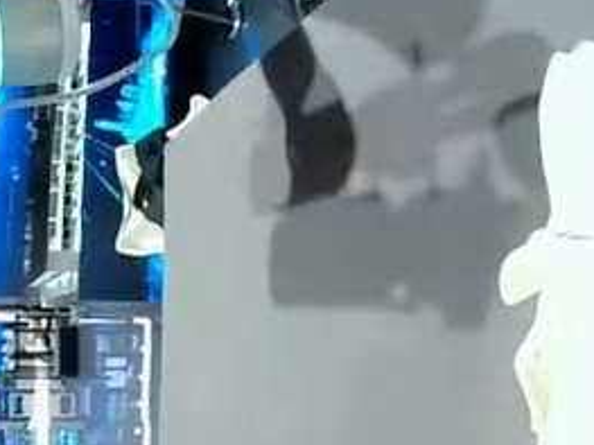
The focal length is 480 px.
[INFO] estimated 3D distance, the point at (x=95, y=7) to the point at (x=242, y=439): 264.2 cm
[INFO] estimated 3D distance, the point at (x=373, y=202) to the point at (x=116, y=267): 203.5 cm
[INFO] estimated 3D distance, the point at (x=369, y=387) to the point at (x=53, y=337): 551.1 cm
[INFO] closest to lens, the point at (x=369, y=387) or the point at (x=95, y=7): the point at (x=369, y=387)
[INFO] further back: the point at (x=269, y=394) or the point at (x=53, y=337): the point at (x=53, y=337)
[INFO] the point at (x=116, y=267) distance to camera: 223.1 cm
